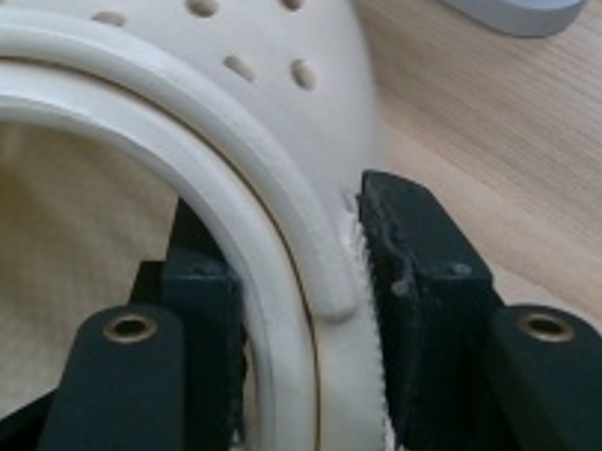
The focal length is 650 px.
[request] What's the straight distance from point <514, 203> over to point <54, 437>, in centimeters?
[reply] 15.6 cm
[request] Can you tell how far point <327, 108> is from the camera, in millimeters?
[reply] 122 mm
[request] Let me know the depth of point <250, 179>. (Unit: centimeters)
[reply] 7.8 cm
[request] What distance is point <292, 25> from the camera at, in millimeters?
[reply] 125 mm
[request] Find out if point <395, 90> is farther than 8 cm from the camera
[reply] yes
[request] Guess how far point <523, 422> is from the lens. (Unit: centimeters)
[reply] 6.5 cm
